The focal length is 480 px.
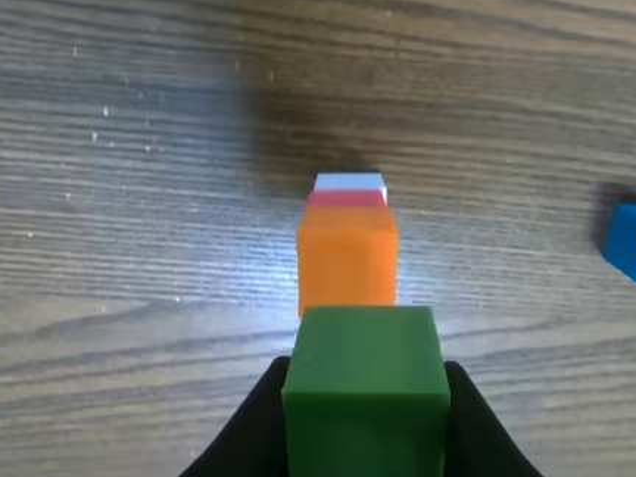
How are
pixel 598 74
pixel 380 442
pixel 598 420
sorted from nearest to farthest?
pixel 380 442 → pixel 598 74 → pixel 598 420

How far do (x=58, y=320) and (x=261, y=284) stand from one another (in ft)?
0.30

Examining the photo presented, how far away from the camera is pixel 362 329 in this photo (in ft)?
0.29

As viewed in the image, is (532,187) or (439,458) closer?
(439,458)

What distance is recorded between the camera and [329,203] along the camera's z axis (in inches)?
5.86

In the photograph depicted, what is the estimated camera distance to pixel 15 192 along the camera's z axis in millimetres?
205

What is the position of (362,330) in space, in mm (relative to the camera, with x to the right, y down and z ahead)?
(8, 17, 87)

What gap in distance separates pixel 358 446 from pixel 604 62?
0.584 feet

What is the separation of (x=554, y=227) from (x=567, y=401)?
0.09 metres

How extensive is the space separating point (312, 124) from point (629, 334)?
6.77 inches

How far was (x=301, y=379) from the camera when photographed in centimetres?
7.7

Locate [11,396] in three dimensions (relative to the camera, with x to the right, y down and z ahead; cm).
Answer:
(-14.0, 7.3, 23.4)

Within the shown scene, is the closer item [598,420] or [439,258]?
[439,258]

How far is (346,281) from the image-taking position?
127 mm

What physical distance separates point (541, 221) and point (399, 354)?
0.14 metres

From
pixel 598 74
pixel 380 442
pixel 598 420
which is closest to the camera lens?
pixel 380 442

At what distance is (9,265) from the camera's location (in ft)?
0.70

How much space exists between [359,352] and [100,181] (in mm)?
158

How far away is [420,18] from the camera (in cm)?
17.7

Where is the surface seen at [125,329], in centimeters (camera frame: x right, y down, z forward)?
(-8.4, 4.0, 22.1)

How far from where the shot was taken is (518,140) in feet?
0.61

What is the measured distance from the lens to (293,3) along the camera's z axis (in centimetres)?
17.8

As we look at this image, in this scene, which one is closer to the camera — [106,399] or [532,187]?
[532,187]
